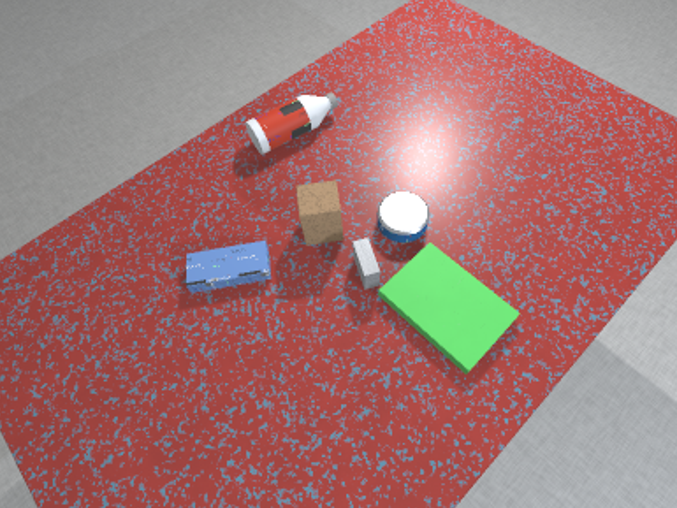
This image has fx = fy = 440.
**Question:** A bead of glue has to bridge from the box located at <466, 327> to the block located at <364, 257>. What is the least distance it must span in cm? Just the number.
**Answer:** 1.1

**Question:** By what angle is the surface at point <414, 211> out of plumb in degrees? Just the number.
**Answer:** 90

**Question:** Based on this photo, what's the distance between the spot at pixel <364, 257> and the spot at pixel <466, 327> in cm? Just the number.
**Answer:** 17.9

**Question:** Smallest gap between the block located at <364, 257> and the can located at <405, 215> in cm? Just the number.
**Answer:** 4.1

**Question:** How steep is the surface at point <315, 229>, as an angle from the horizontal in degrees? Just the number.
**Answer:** 90

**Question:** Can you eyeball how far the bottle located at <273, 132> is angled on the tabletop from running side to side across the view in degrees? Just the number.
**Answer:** 32

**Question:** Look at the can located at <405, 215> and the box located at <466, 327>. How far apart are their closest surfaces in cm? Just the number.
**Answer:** 2.2

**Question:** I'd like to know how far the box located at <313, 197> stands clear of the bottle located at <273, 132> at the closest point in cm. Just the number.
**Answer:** 14.9

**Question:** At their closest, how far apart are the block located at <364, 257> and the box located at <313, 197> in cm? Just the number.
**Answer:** 3.6

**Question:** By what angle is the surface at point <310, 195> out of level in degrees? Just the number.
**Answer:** 0

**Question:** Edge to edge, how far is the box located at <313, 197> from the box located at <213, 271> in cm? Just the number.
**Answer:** 6.3

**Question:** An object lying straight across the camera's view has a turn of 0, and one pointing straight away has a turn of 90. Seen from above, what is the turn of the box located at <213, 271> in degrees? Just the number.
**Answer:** 10

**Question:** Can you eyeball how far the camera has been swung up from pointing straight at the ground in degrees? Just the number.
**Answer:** 29

